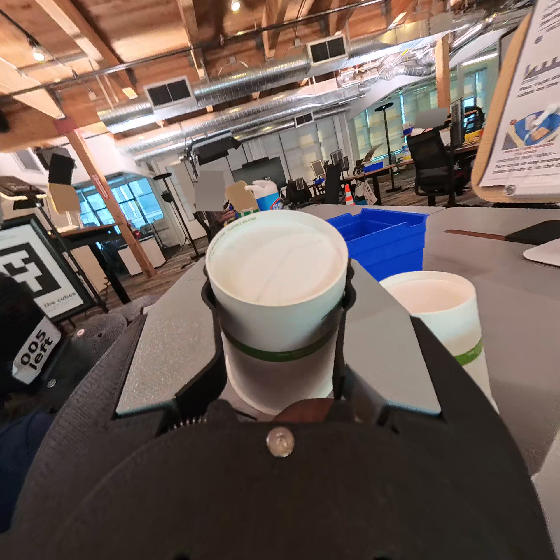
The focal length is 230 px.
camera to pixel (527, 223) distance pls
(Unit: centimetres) around 46 cm
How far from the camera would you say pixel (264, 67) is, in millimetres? around 3888 mm
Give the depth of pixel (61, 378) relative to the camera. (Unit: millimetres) around 171 mm
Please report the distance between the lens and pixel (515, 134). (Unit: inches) around 12 in
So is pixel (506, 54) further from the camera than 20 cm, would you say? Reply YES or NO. YES
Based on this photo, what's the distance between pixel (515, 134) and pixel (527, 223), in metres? around 0.24 m
